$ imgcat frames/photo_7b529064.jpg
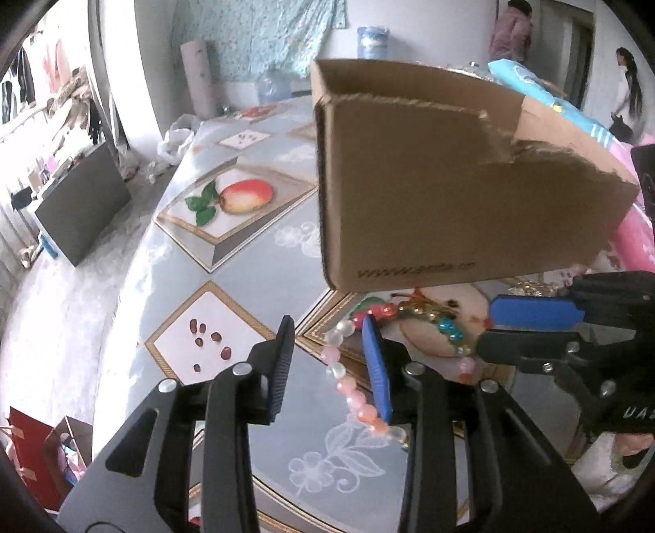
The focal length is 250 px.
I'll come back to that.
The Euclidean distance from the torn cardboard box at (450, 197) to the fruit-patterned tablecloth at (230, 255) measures 15 cm.
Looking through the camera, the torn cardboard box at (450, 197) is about 10 cm away.
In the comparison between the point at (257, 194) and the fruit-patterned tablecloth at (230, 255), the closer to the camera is the fruit-patterned tablecloth at (230, 255).
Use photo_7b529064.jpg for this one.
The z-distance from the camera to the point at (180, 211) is 22 cm.
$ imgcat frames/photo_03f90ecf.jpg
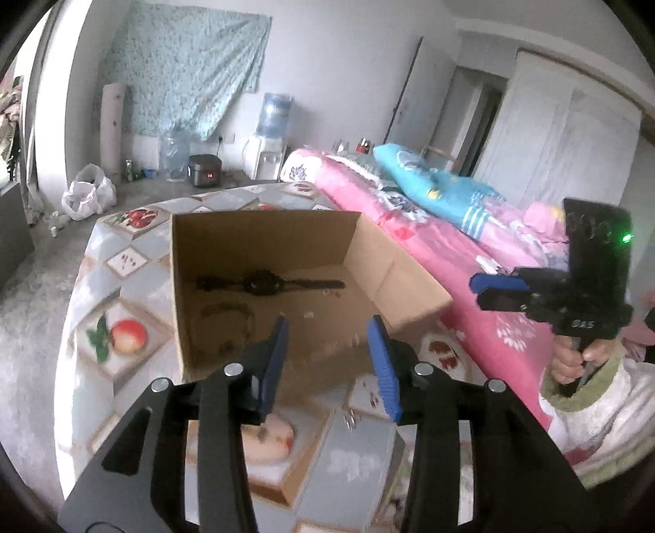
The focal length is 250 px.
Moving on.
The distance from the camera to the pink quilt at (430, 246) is 56 cm.
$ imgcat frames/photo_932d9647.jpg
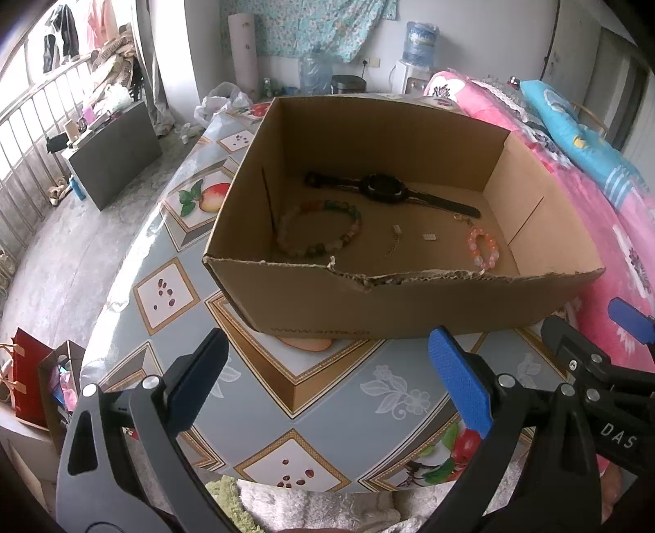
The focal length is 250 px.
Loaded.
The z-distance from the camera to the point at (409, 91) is 167 cm.
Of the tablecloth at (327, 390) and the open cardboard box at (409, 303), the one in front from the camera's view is the open cardboard box.
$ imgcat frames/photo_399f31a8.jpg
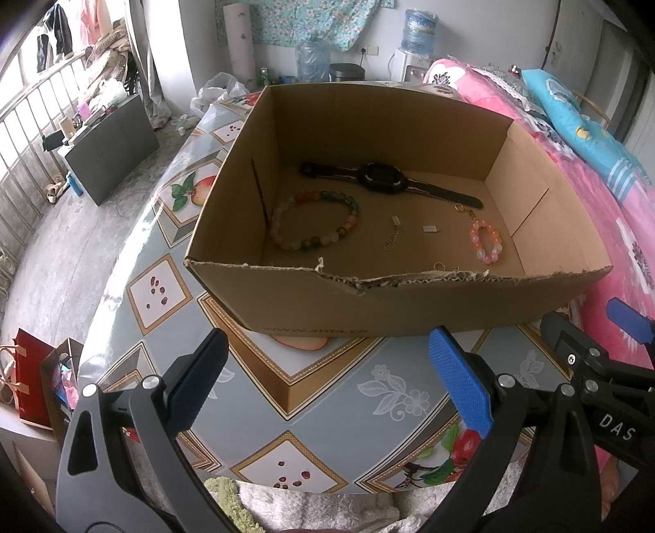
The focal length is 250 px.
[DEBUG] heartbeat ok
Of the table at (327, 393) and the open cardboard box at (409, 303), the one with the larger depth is the table.
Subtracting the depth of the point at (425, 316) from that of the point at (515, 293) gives -3 cm.
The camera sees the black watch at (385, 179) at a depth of 28 cm.
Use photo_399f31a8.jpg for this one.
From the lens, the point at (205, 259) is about 12 cm away.
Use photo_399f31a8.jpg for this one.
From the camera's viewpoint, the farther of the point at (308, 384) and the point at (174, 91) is the point at (174, 91).
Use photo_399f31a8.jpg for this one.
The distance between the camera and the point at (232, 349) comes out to 19 cm.
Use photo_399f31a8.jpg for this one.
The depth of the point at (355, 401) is 17 cm.
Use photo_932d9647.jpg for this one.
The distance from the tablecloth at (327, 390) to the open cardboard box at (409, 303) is 10 cm.
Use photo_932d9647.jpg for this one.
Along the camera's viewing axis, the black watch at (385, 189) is 29 cm out.
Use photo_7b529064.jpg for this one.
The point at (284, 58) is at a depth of 149 cm.
